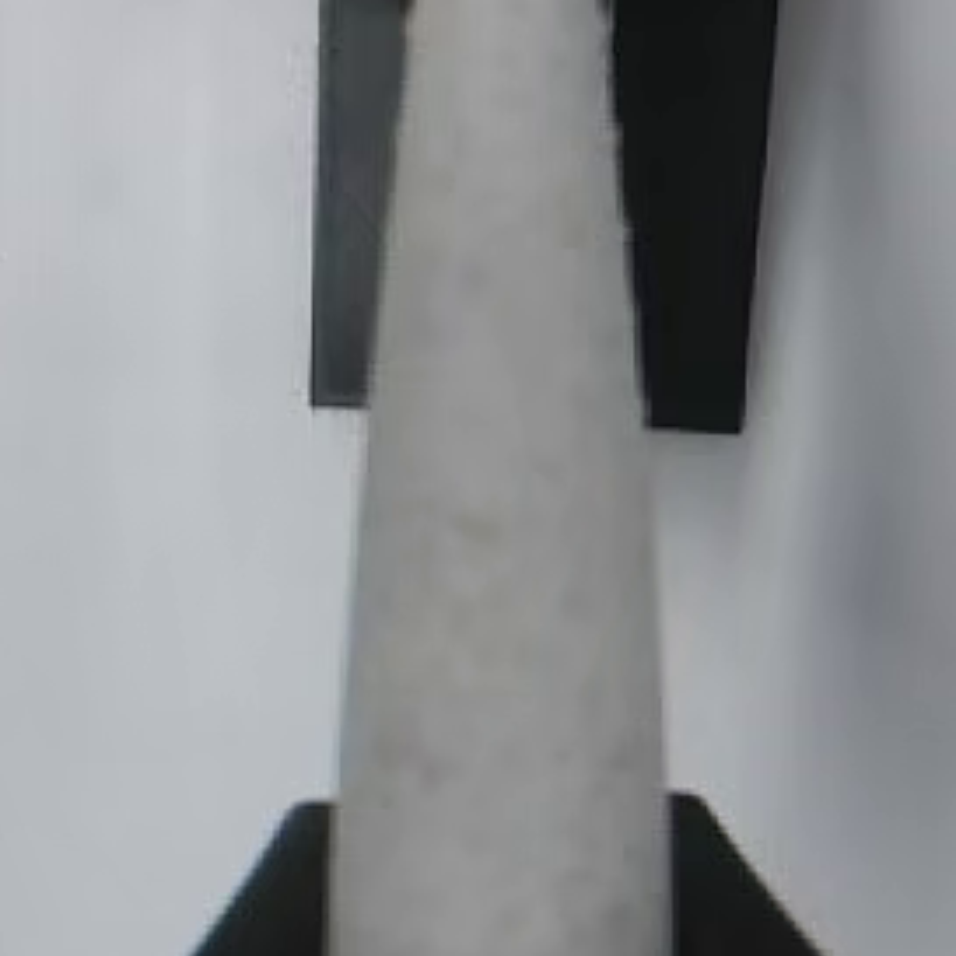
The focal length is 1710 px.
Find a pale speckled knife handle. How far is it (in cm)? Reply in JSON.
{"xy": [499, 842], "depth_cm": 8.8}
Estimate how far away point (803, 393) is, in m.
0.31
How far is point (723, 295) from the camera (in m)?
0.30
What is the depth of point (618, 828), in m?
0.09
